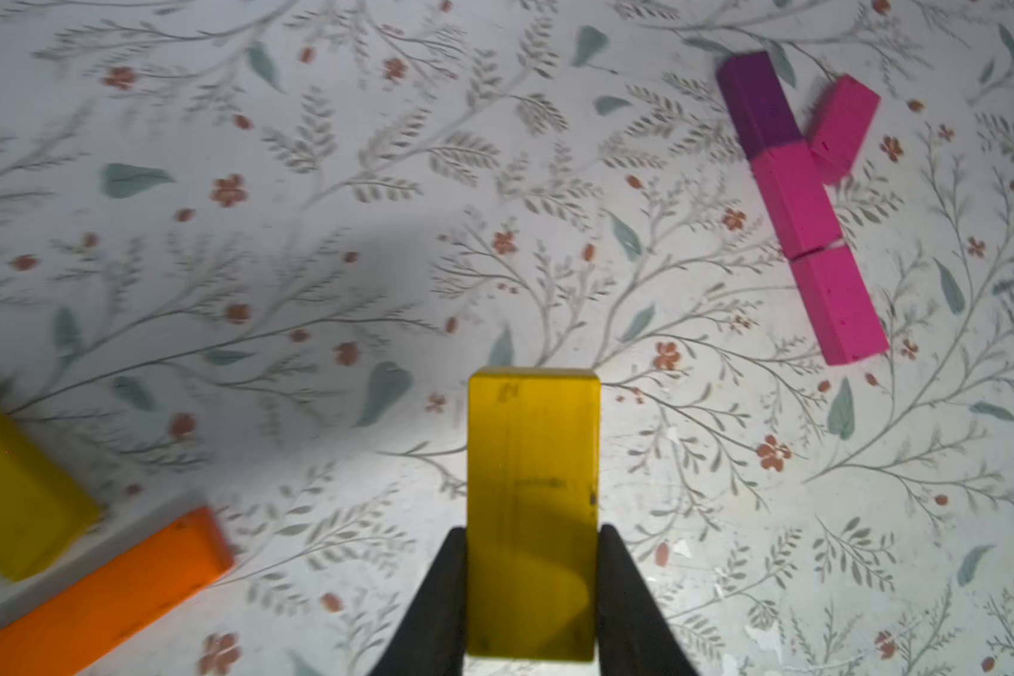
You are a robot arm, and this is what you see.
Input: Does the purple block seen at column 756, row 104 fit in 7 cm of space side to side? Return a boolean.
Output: True
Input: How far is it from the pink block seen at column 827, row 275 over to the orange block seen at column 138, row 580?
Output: 34.8 cm
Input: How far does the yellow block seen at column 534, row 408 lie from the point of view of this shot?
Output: 7.5 cm
